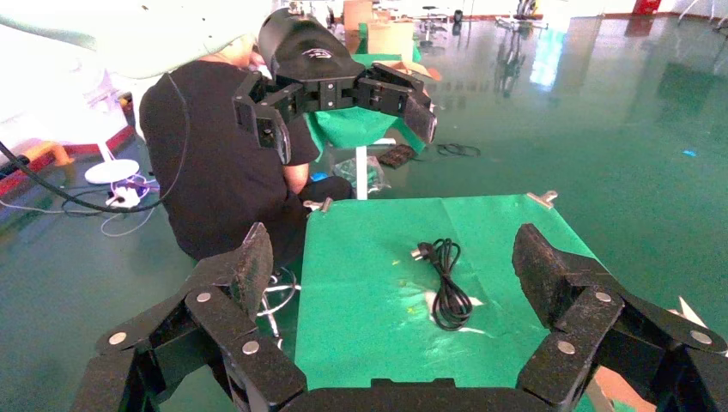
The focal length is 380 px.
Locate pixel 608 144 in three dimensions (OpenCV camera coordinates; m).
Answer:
(1.286, -0.349, 1.976)

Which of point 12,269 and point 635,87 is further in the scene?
point 635,87

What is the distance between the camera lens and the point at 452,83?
270.5 centimetres

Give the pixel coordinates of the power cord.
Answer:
(449,284)

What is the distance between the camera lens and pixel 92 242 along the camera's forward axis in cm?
140.2

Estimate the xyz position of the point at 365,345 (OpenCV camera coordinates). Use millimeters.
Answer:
(-2, 209, 578)

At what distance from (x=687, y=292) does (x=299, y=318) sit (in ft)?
4.197

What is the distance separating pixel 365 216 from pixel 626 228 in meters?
1.115

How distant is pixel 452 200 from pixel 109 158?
1808 millimetres

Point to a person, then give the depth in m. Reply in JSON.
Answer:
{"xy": [223, 172], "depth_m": 0.791}

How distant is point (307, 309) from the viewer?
0.636 meters

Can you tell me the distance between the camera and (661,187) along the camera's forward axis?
162.8cm

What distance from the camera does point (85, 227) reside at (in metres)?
1.478

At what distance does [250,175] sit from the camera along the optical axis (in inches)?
32.04

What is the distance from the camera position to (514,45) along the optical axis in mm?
3353

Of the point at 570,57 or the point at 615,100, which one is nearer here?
the point at 615,100

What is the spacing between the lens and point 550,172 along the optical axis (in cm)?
172.4

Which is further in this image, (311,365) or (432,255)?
(432,255)

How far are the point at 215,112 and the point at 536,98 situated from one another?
2.372 m
